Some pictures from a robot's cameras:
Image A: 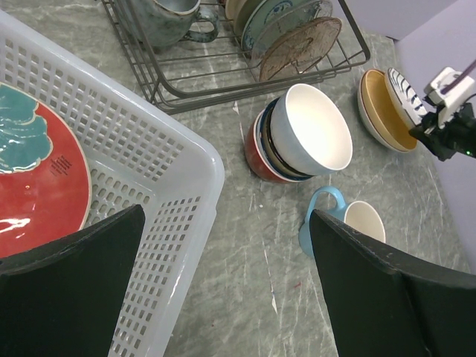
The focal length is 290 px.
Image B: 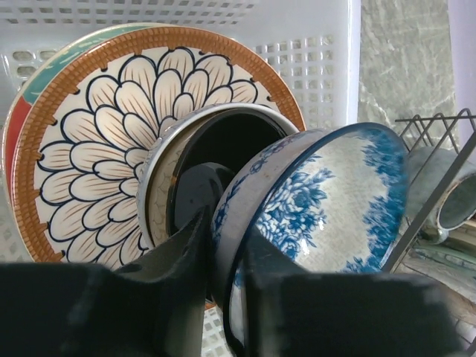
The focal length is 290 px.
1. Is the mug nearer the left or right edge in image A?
left
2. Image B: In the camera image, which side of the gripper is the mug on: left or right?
right
